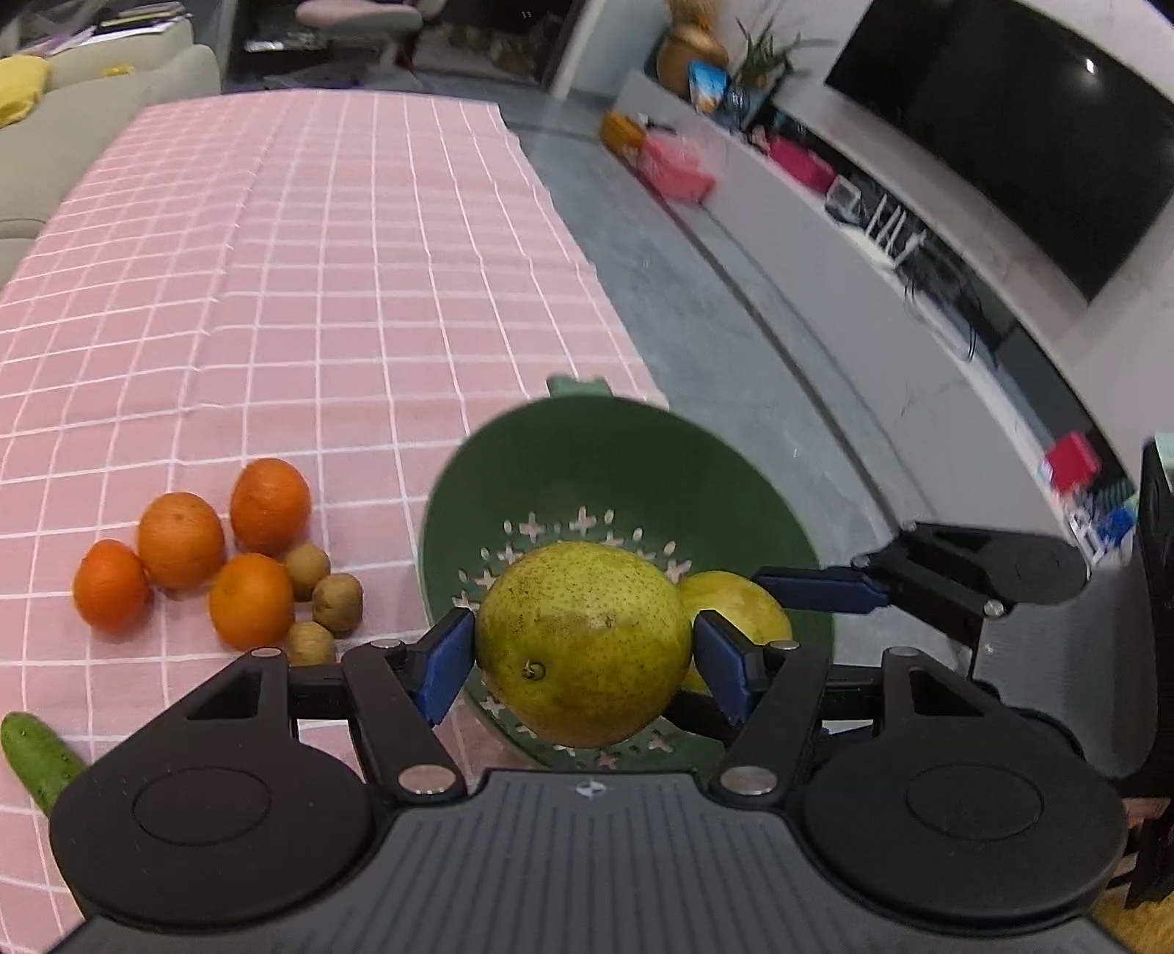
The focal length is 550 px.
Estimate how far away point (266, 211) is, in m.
0.400
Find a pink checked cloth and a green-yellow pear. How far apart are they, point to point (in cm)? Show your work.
Pink checked cloth: at (294, 294), depth ≈ 35.3 cm
Green-yellow pear: at (580, 654), depth ≈ 12.3 cm
Difference across the image ≈ 28.9 cm
Depth difference = 35.3 − 12.3 = 23.0 cm
Straight-line distance = √(difference across the image² + depth difference²) = √(28.9² + 23.0²) = 36.9 cm
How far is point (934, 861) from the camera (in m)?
0.040
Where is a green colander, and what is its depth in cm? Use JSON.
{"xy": [588, 456], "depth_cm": 28.9}
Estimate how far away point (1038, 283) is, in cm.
105.2
